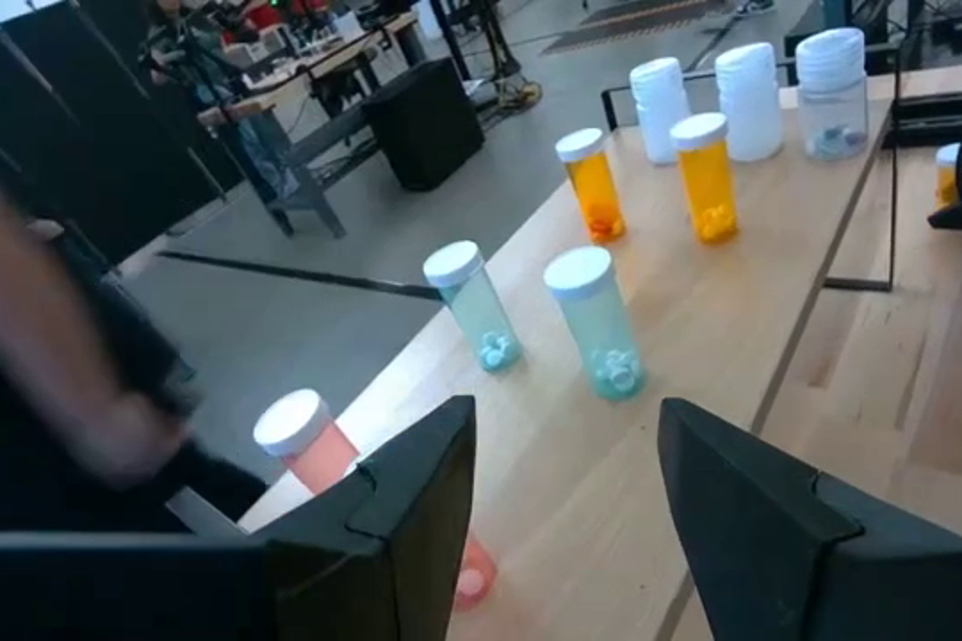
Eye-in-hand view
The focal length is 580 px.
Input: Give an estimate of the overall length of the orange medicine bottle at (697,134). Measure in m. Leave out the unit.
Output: 0.063
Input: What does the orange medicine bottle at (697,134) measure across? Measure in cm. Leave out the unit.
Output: 2.4
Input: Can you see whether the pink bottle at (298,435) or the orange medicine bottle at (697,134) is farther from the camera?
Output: orange medicine bottle
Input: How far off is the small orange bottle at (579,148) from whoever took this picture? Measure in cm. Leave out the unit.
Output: 30.5
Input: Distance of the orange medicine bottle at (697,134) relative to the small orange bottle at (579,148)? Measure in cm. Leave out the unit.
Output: 6.4
